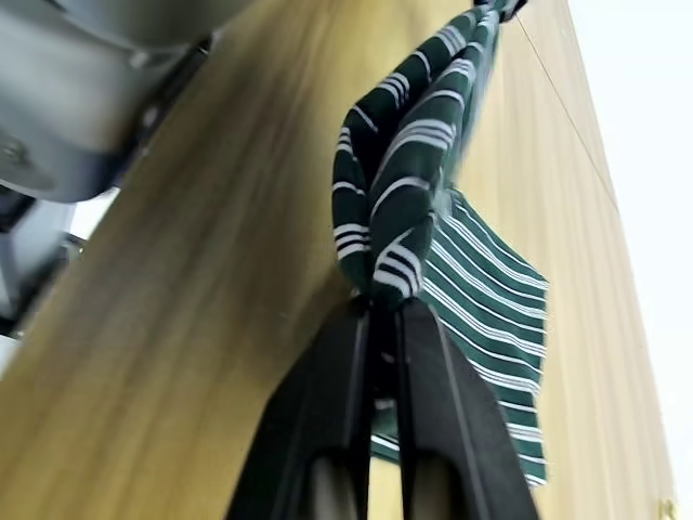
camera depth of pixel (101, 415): 10 cm
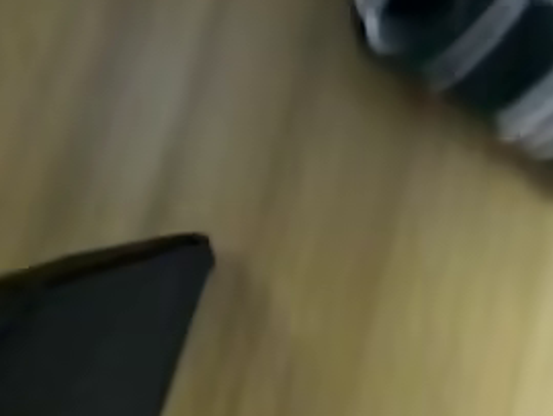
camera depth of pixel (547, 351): 13 cm
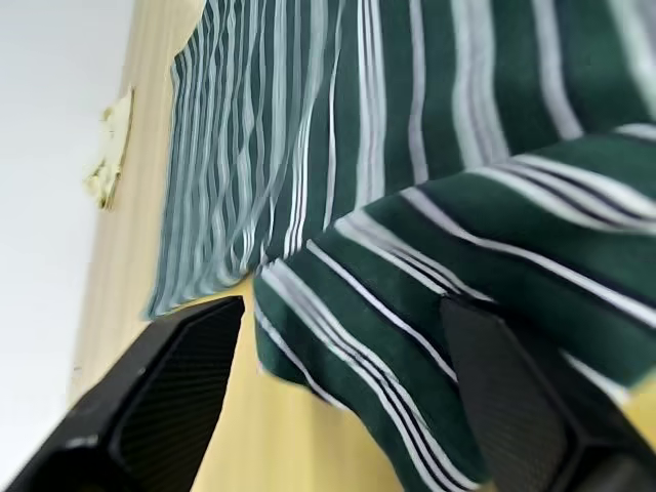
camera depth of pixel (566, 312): 7 cm
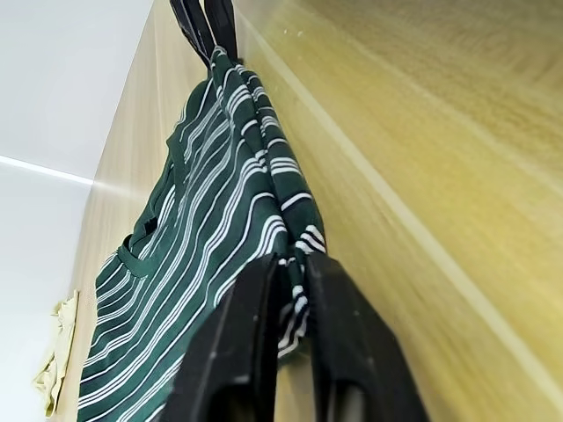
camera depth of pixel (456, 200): 7 cm
